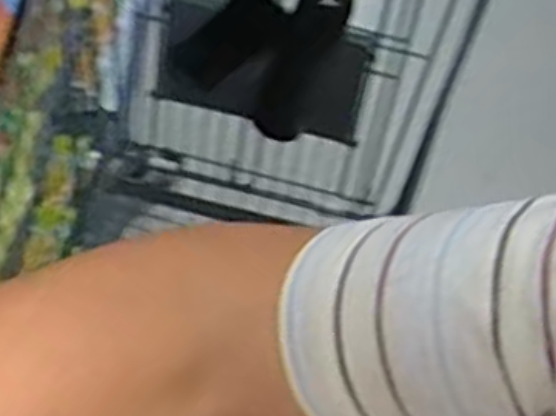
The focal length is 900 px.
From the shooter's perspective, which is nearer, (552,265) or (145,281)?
(552,265)

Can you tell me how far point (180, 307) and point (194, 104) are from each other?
885mm

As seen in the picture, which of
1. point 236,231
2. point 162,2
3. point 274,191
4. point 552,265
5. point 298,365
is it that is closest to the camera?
point 552,265

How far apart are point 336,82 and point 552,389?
3.000 ft

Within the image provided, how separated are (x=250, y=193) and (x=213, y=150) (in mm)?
85

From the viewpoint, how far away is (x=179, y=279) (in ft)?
0.977

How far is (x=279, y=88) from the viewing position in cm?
116.3

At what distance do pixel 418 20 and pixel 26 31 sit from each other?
1.801 feet

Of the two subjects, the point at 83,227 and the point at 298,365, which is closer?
the point at 298,365

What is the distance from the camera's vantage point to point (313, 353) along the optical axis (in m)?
0.278

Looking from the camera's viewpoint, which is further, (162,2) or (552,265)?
(162,2)

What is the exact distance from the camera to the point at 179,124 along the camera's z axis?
1197 millimetres

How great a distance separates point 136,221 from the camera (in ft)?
4.038

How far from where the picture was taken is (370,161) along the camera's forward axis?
45.22 inches

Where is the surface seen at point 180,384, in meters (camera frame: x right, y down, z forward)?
(-0.032, 0.058, 0.293)

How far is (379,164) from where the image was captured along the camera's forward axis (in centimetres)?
116.6

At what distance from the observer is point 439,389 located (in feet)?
0.849

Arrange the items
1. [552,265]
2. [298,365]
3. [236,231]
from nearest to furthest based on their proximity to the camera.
[552,265] → [298,365] → [236,231]

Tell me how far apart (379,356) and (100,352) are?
0.282ft

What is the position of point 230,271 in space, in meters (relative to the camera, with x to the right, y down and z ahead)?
(-0.016, 0.022, 0.304)

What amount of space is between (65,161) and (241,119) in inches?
15.67

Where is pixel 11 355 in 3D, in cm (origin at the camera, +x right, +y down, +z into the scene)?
(-7.8, 4.3, 26.0)

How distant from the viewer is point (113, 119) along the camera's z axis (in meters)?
1.377
